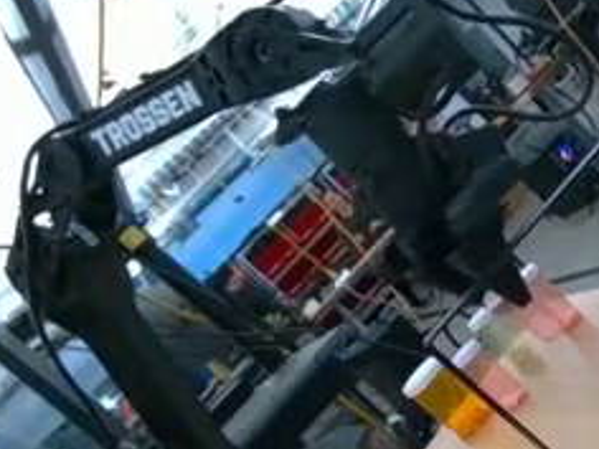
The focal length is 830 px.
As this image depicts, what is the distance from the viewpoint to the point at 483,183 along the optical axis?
546 millimetres

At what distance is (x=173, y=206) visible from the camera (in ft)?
14.085

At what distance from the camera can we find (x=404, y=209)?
1.919 feet

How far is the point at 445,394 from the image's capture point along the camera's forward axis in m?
0.675

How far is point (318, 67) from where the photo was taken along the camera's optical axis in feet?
1.910

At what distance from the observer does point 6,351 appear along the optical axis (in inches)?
40.41

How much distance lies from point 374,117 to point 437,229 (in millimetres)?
88

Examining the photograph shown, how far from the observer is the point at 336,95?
0.582 meters

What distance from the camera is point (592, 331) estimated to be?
1.943 feet

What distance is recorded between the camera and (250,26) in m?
0.593

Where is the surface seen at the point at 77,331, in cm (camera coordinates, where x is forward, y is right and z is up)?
(71.2, -17.1, -8.7)

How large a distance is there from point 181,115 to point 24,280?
0.612 ft

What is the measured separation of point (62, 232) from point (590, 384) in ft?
1.348

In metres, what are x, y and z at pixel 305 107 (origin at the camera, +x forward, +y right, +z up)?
(0.590, 0.007, 0.079)

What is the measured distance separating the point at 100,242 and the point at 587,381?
0.403 metres

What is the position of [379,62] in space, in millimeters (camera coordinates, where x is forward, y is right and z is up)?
(571, 56, 109)

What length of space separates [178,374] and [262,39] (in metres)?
0.303
